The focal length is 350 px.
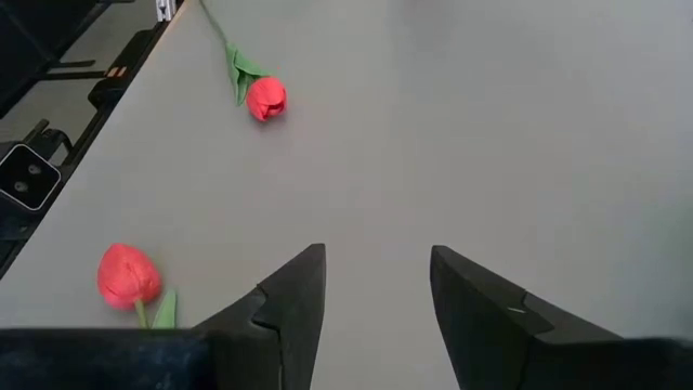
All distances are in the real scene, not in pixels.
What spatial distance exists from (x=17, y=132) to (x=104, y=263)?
188.4cm

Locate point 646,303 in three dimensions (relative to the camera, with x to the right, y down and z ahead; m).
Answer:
(0.184, 0.066, 0.212)

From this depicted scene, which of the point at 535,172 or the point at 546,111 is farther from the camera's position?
the point at 546,111

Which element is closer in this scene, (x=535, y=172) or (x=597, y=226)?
(x=597, y=226)

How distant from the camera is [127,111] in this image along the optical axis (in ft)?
1.193

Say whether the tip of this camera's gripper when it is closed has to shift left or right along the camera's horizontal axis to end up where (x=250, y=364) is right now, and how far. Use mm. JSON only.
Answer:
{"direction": "left", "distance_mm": 23}

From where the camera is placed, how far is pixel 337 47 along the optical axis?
0.401m

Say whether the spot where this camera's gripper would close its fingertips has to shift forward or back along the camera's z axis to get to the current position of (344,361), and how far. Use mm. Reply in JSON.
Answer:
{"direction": "forward", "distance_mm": 98}

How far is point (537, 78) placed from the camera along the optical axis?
1.121 feet

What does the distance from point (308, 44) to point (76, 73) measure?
201.8 cm

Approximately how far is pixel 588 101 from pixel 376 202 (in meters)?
0.224

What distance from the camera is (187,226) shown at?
10.72 inches

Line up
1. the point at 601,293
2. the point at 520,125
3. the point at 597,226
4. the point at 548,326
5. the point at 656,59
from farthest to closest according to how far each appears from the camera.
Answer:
the point at 656,59 → the point at 520,125 → the point at 597,226 → the point at 601,293 → the point at 548,326

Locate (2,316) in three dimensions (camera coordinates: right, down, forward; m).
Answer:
(-0.240, 0.084, 0.241)

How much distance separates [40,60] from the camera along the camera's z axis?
1.812 m

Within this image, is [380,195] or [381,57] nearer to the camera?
[380,195]

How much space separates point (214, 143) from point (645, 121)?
0.382 meters

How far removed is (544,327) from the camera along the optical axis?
0.060m

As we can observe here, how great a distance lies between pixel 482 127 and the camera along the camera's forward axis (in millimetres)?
309

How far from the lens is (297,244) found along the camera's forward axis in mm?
256

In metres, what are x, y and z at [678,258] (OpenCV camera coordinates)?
(0.217, 0.041, 0.227)

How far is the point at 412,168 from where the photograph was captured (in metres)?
0.289

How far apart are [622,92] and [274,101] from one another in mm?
323

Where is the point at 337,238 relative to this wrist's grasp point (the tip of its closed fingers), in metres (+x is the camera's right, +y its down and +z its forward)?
(-0.018, 0.013, 0.147)

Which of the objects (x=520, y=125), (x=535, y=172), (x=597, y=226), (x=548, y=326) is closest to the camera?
(x=548, y=326)

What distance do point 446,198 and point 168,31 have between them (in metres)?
0.425

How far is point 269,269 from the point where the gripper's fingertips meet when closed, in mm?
155
